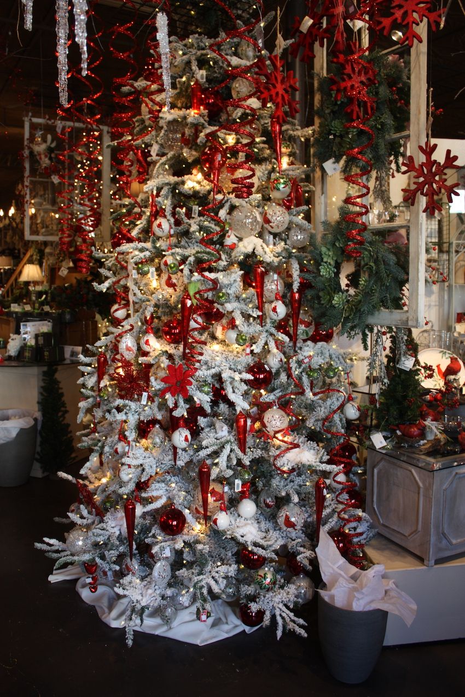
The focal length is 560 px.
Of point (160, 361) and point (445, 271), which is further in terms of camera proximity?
point (445, 271)

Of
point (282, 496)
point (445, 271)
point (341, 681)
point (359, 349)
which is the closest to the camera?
point (341, 681)

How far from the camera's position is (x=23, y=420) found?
4523 mm

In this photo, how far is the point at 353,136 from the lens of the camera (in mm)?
2709

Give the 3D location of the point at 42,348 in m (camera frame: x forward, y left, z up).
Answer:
(4.89, 1.65, 0.00)

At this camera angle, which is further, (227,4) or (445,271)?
(445,271)

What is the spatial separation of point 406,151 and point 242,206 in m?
0.94

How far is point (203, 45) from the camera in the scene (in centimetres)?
294

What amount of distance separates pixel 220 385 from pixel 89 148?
4228 mm

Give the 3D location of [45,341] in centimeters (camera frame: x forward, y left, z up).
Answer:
(492, 164, 6)

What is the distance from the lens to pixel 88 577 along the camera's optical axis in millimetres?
3057

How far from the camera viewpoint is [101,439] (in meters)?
3.19

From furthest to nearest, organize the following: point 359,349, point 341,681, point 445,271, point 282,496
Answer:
point 445,271 > point 359,349 > point 282,496 > point 341,681

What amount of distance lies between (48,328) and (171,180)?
2.63 metres

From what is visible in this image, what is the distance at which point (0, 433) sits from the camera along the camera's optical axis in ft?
14.4

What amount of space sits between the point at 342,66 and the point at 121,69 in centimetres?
486

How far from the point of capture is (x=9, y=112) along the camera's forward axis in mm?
8883

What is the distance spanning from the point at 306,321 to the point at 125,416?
41.4 inches

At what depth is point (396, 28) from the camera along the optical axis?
5371 millimetres

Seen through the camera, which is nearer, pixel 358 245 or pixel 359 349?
pixel 358 245

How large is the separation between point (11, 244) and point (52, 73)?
5.89 meters

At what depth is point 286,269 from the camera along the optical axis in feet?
9.87

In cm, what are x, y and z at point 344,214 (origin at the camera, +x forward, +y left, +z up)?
(277, -55, 66)
